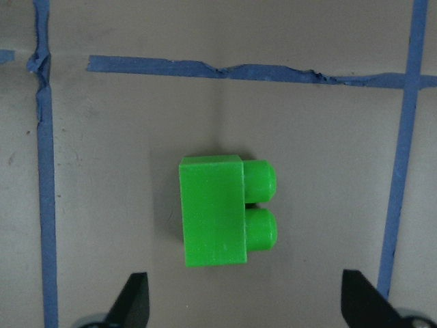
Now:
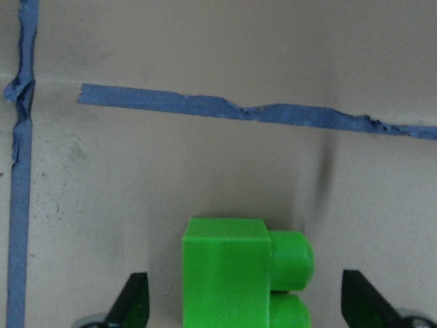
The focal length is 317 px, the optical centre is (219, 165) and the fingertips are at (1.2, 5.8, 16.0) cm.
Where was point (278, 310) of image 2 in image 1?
[251, 217]
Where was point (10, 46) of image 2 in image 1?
[28, 27]
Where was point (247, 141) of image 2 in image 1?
[222, 95]
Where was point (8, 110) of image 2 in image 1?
[31, 79]
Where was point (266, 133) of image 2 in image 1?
[237, 88]
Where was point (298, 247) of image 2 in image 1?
[264, 169]
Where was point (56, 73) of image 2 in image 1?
[67, 48]
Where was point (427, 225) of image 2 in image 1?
[359, 152]
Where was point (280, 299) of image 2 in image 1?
[253, 211]
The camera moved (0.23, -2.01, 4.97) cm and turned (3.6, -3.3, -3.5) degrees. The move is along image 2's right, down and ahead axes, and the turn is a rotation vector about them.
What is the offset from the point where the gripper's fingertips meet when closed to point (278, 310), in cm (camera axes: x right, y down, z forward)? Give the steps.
In image 1: (251, 217)
Lens distortion: small
With the camera's turn undone = (251, 217) rotated by (-3.6, 3.3, 3.5) degrees = (266, 241)
Parallax in y = 241 - 310 = -69 px
Pixels from centre = 241 - 165 = 76 px
Depth = (focal length · move down - pixels from centre · move ahead) / parallax = (317 · (-2.01) - 76 · 4.97) / (-69) = (-637.17 - 377.72) / (-69) = -1014.89 / (-69) = 14.7 cm
Right of the camera = (x - centre x) · depth / focal length = (278 - 219) · 14.7 / 317 = 2.7 cm
Down from the camera = (y - centre y) · depth / focal length = (310 - 165) · 14.7 / 317 = 6.7 cm
Offset = (right, down, depth) - fingertips = (2.7, 6.7, 14.7) - (1.2, 5.8, 16.0) = (1.5, 0.9, -1.3) cm
Would closing now pinch that exact spot? yes
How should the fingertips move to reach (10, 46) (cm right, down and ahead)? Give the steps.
In image 1: (28, 27)
Lens distortion: small
With the camera's turn undone = (28, 27) rotated by (-3.6, 3.3, 3.5) degrees = (64, 44)
Parallax in x = 64 - 10 = 54 px
Pixels from centre = 64 - 219 = -155 px
Depth = (focal length · move right - pixels from centre · move ahead) / parallax = (317 · 0.23 - (-155) · 4.97) / 54 = (72.91 - (-770.35)) / 54 = 843.26 / 54 = 15.6 cm
Right of the camera = (x - centre x) · depth / focal length = (10 - 219) · 15.6 / 317 = -10.3 cm
Down from the camera = (y - centre y) · depth / focal length = (46 - 165) · 15.6 / 317 = -5.9 cm
Offset = (right, down, depth) - fingertips = (-10.3, -5.9, 15.6) - (1.2, 5.8, 16.0) = (-11.5, -11.7, -0.4) cm
Would closing now pinch that exact spot? no
